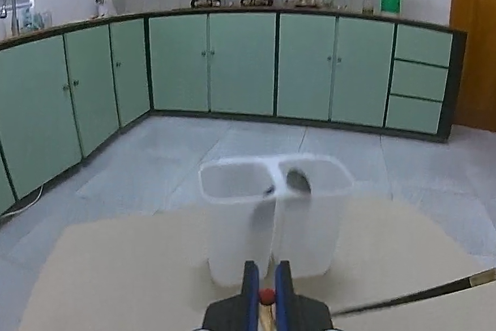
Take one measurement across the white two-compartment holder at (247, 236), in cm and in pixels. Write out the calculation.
Actual size: about 13.4 cm
Edges: (209, 224), (345, 209)
Size in the image = sqrt((345 - 209)^2 + (224 - 209)^2) = 137 px
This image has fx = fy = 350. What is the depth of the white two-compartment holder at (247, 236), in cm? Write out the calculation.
Distance from the camera = focal length * actual size / size in the image = 350 * 13.4 / 137 = 34.2 cm
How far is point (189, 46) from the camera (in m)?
2.21
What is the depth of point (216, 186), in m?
0.36
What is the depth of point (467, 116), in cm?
251.7
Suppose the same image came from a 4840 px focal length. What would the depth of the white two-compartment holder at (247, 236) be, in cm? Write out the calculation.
Distance from the camera = focal length * actual size / size in the image = 4840 * 13.4 / 137 = 473.4 cm
